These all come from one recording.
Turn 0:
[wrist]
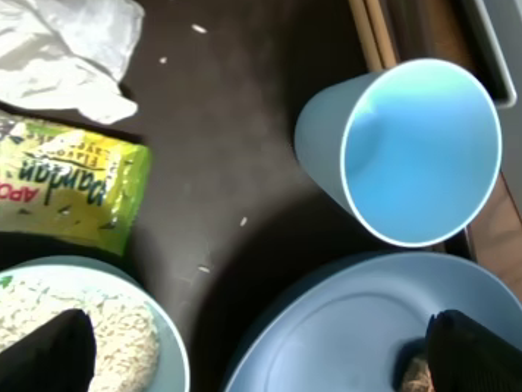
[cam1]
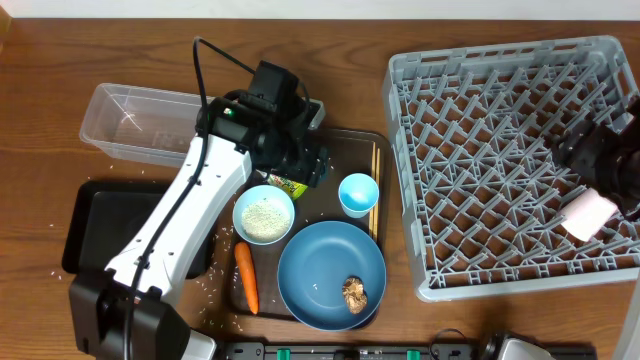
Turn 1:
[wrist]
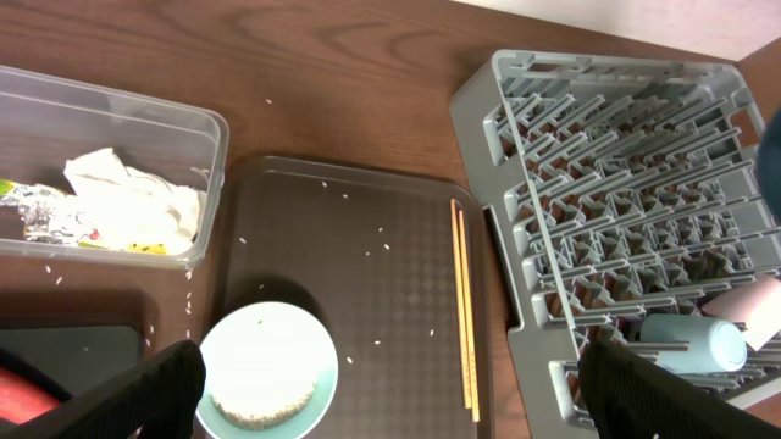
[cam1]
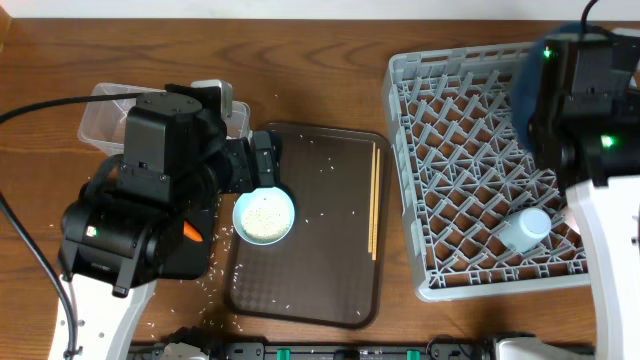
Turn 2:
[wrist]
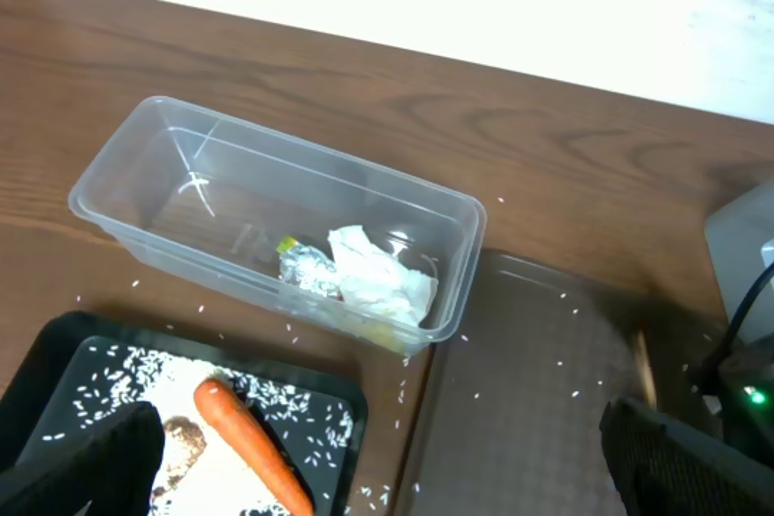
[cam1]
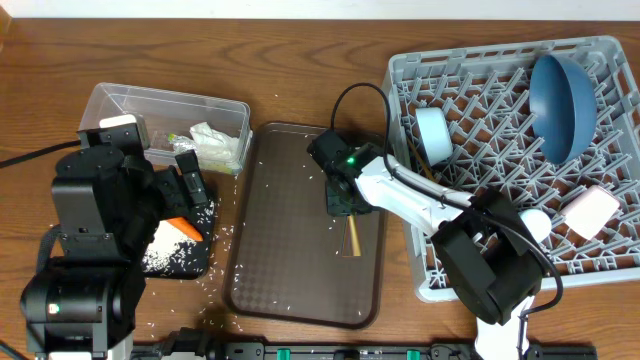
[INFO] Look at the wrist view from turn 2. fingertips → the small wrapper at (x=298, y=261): 35cm
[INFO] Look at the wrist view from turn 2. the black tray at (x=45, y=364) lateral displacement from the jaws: 27cm left
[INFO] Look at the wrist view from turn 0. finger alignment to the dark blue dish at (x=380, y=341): 7cm right, 16cm down
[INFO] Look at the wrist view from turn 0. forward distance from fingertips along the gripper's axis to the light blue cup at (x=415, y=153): 15cm
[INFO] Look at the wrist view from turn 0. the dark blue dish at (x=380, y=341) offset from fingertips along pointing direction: 15cm
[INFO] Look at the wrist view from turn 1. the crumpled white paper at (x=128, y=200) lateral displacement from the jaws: 23cm left
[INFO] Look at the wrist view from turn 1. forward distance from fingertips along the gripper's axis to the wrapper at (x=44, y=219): 23cm
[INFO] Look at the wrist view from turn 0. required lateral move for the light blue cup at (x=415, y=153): right
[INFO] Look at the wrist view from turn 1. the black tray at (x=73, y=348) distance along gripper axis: 18cm
